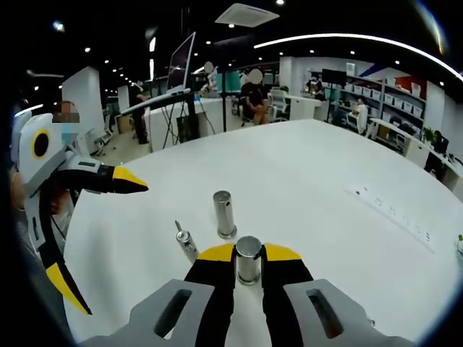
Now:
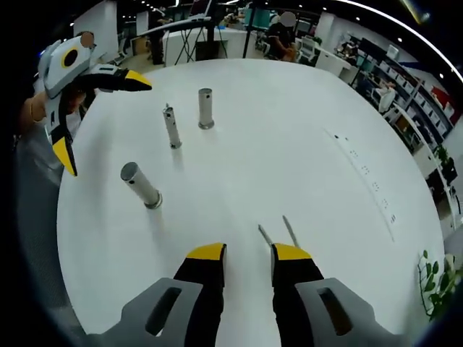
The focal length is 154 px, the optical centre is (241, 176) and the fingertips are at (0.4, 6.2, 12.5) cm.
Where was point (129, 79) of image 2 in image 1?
[117, 180]
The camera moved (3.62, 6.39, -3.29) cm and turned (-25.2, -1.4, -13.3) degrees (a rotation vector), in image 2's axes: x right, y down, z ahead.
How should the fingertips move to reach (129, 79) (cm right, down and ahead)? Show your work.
Match in image 1: (117, 180)
Lens distortion: too large to triangulate
Depth by eye ≈ 13.7 cm
Right of the camera ≈ -15.6 cm
Down from the camera ≈ -13.4 cm
From the fingertips = (right, down, depth) − fingertips = (-15.6, -13.4, 13.7) − (0.4, 6.2, 12.5) = (-16.0, -19.6, 1.2) cm
Is that point where the fingertips would close? no
